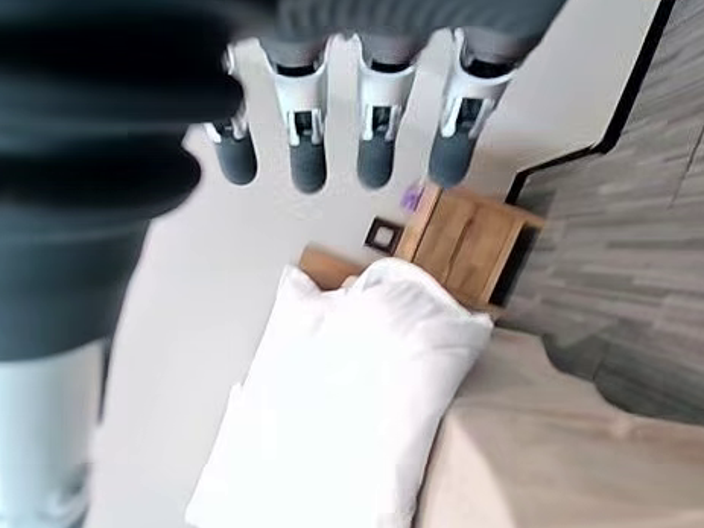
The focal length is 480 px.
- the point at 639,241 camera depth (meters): 1.22
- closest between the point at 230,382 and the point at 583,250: point at 583,250
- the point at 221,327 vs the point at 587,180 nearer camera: point at 587,180
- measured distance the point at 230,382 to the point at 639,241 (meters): 1.39
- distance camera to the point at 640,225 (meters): 1.24
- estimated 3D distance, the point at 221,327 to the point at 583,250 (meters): 1.25
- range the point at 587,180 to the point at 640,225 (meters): 0.35
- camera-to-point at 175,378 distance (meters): 1.79
